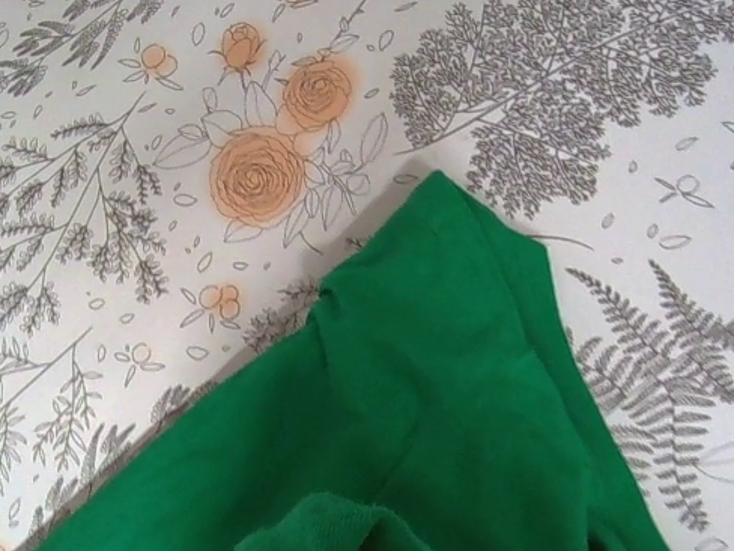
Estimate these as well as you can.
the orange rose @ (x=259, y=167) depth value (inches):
9.3
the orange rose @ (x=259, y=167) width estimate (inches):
1.5
